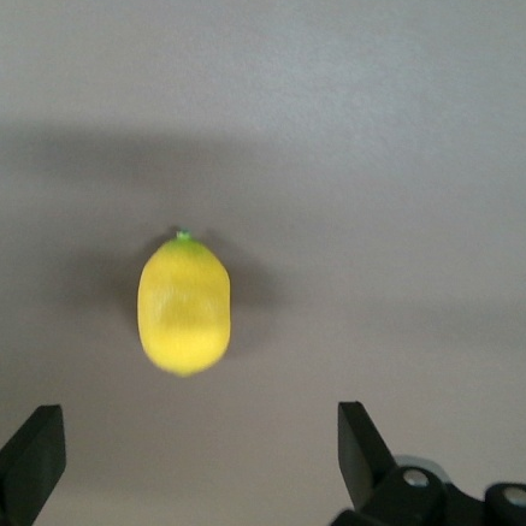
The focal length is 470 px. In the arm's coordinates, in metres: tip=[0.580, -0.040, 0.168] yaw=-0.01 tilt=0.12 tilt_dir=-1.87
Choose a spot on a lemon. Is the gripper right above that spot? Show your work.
Lemon: pixel (183, 308)
Going straight down, the gripper lands at: (219, 291)
Error right in the image ~ -0.021 m
Error up in the image ~ -0.006 m
Image right, in the arm's axes = (cos(yaw), sin(yaw)) = (cos(-0.01), sin(-0.01)) = (1.000, -0.010)
Image up, in the arm's axes = (-sin(yaw), cos(yaw)) = (0.010, 1.000)
Move = error right * image right + error up * image up = -0.021 * (1.000, -0.010) + (-0.006) * (0.010, 1.000) = (-0.021, -0.006) m
Goal = tip + move = (0.580, -0.040) + (-0.021, -0.006) = (0.559, -0.046) m
Distance to move = sqrt((-0.021)**2 + (-0.006)**2) = 0.022 m
Lined up (within 0.02 m)? 0.022 >= 0.02, so no
